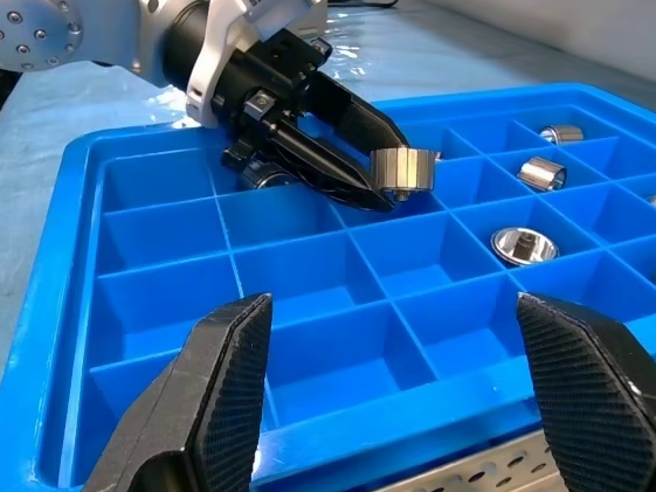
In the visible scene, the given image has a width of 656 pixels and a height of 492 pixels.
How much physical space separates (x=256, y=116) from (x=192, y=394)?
178 mm

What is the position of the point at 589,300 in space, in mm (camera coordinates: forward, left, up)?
(217, -127, -27)

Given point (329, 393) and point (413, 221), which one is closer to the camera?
point (329, 393)

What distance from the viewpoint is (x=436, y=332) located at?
0.20m

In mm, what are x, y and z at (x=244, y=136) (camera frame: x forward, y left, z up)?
(238, 42, 56)

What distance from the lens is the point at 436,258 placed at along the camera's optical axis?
24.6cm

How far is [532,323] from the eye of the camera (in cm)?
9.5

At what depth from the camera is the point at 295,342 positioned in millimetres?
175

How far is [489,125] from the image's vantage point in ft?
1.09

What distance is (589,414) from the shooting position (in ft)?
0.24

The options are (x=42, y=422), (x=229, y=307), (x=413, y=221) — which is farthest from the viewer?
(x=413, y=221)

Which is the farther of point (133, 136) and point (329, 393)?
point (133, 136)

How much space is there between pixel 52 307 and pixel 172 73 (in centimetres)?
15.1

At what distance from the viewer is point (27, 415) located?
4.62 inches

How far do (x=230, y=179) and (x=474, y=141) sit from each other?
175 mm

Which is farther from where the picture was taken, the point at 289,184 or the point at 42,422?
the point at 289,184

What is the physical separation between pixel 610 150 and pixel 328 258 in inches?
8.85

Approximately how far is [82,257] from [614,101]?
0.34 meters

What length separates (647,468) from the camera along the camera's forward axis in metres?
0.06

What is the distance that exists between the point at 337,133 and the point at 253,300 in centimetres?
19.5

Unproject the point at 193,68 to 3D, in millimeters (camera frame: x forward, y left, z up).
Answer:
(239, 69, 91)

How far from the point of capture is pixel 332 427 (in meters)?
0.12

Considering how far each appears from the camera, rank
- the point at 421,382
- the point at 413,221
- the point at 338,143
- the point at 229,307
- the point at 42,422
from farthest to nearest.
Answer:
1. the point at 338,143
2. the point at 413,221
3. the point at 421,382
4. the point at 42,422
5. the point at 229,307
